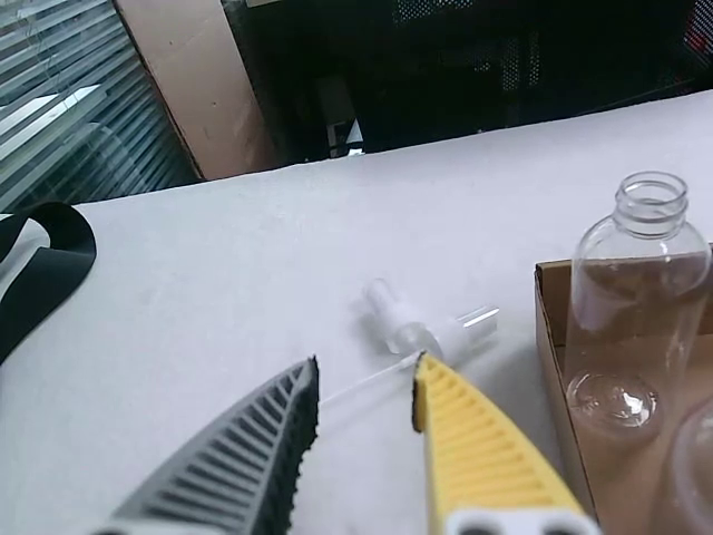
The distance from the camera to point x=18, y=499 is 27 centimetres.
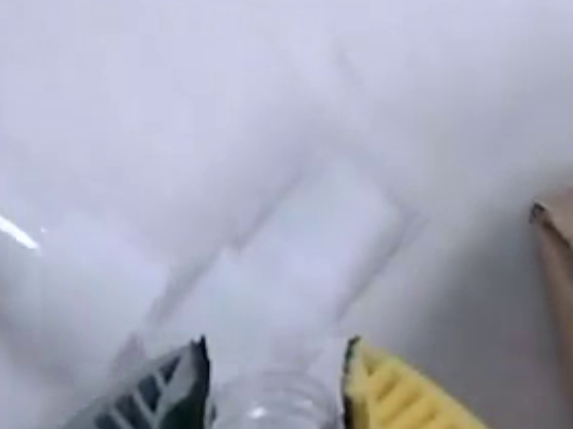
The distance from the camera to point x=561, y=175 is 15 centimetres.
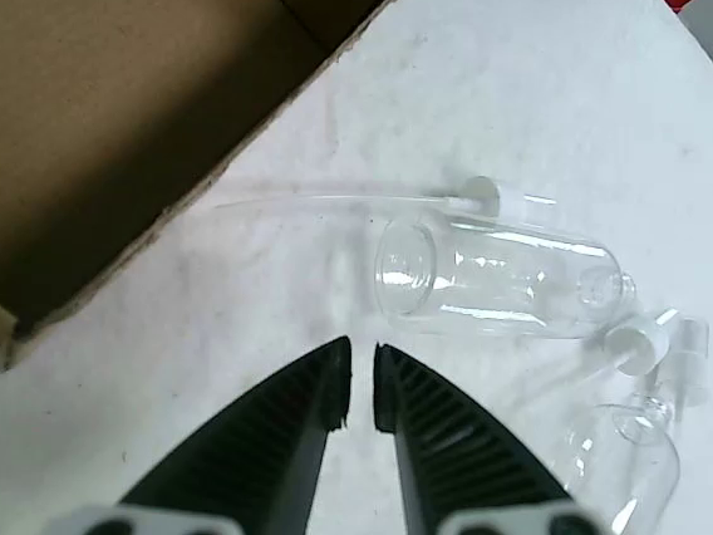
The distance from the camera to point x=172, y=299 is 16 centimetres.
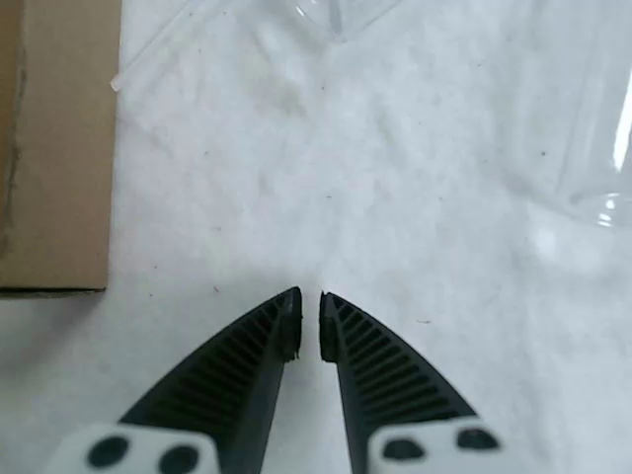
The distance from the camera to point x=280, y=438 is 14 centimetres.
